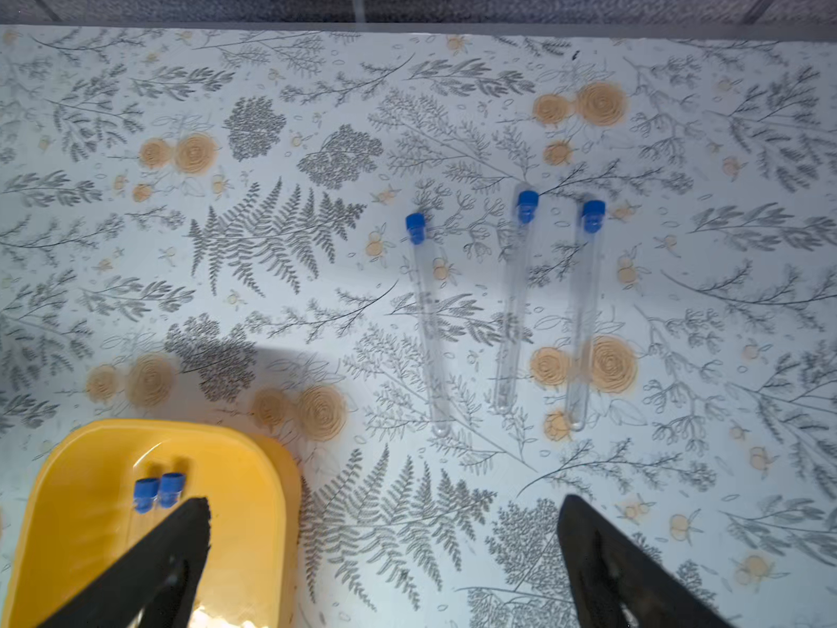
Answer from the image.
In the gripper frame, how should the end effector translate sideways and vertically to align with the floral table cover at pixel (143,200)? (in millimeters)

Move the gripper 218 mm left and 30 mm up.

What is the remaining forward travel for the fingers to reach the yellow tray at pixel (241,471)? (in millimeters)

126 mm along the approach axis.

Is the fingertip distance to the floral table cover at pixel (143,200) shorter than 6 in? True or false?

False.

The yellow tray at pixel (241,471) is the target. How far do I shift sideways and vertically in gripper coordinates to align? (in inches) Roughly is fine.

To line the gripper up with the yellow tray at pixel (241,471) in its own frame, it should move 4 in left and 5 in down.

